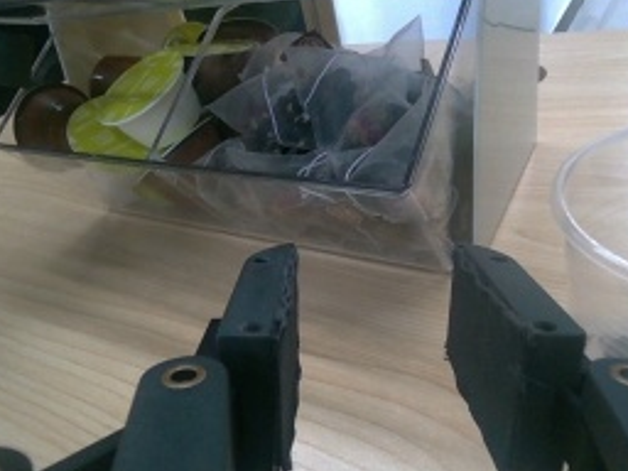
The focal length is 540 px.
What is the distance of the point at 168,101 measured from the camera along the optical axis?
26.2 cm

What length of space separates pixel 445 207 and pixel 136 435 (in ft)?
0.59

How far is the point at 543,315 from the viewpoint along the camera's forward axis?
75 mm

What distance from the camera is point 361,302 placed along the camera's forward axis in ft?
0.82

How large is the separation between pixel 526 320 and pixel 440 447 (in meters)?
0.13

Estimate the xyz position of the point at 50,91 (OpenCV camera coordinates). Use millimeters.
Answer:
(-155, -84, 321)

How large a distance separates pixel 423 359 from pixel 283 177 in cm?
9.2

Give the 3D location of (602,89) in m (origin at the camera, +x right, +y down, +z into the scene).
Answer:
(0.192, -0.097, 0.351)

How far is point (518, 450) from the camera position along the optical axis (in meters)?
0.08

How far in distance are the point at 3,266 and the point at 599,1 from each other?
230.7 cm

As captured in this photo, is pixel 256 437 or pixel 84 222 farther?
pixel 84 222

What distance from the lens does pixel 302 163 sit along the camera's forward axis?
0.26 m

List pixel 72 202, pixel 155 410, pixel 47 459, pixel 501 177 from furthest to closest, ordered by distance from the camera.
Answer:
pixel 72 202 > pixel 501 177 > pixel 47 459 > pixel 155 410

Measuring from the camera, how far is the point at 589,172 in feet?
0.46

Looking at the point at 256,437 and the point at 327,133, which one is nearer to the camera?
the point at 256,437

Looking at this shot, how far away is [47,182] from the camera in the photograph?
443 millimetres

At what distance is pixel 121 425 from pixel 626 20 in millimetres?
2161

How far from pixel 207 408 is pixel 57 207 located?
387 millimetres

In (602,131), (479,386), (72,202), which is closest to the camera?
(479,386)

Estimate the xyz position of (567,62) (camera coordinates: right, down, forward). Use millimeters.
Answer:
(189, -128, 394)

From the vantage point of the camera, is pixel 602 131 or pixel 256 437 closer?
pixel 256 437

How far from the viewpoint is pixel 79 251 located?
0.35 m

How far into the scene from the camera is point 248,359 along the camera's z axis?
73 millimetres
